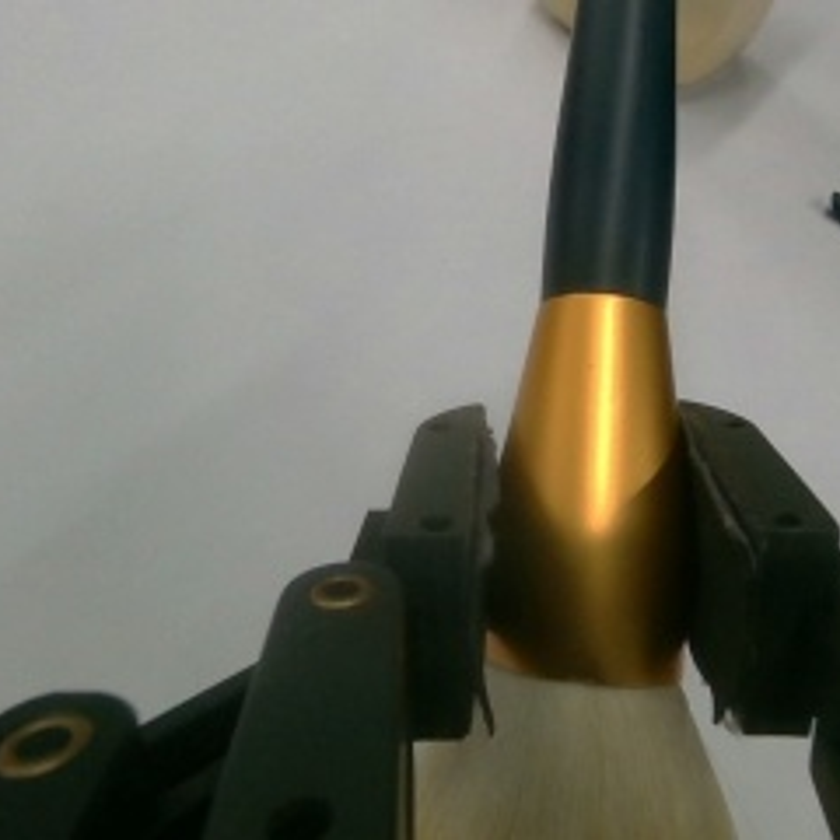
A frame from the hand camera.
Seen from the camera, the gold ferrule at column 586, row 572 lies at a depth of 79 mm.
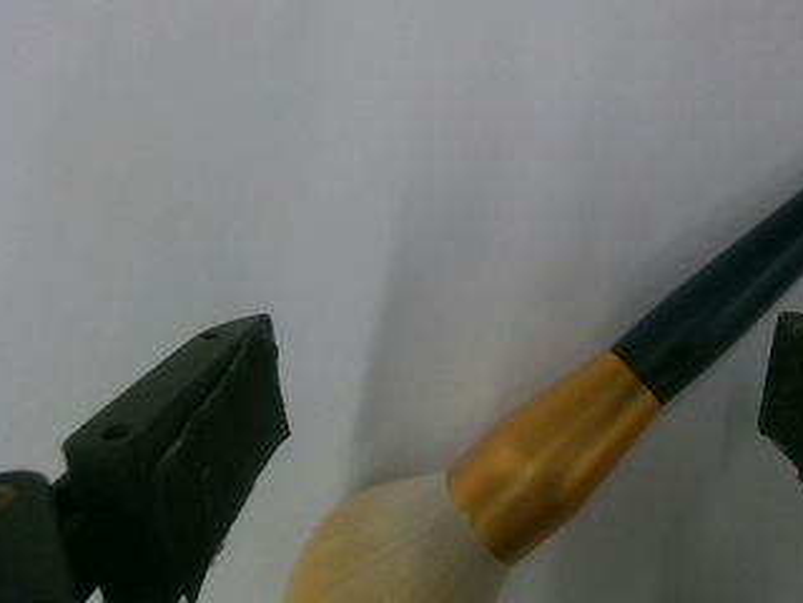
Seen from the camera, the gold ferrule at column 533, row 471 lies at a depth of 113 mm.
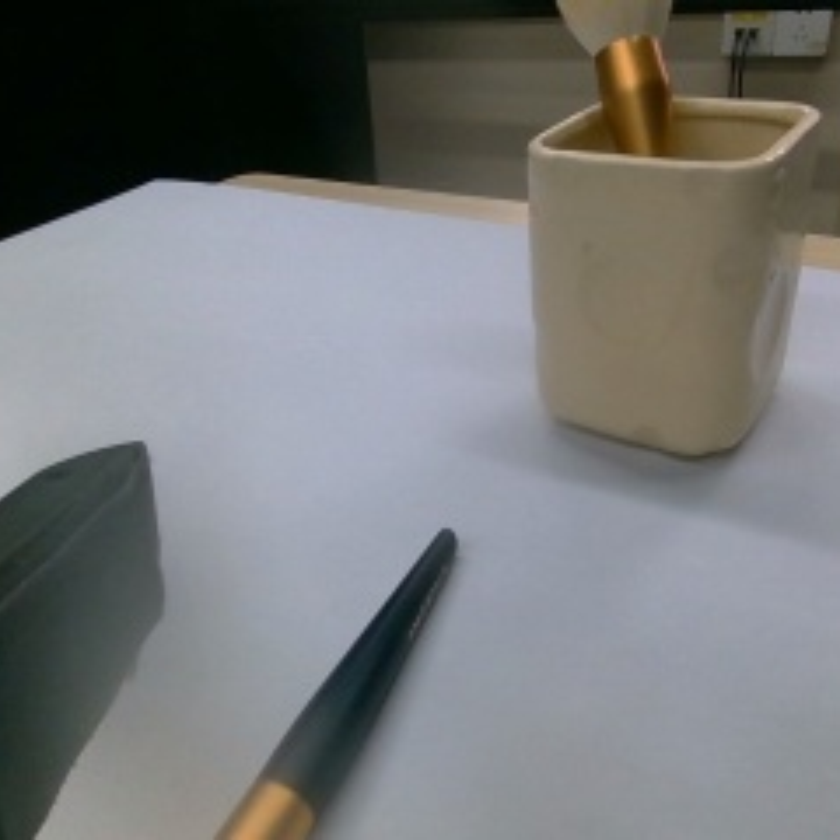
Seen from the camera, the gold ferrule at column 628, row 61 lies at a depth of 268 mm.
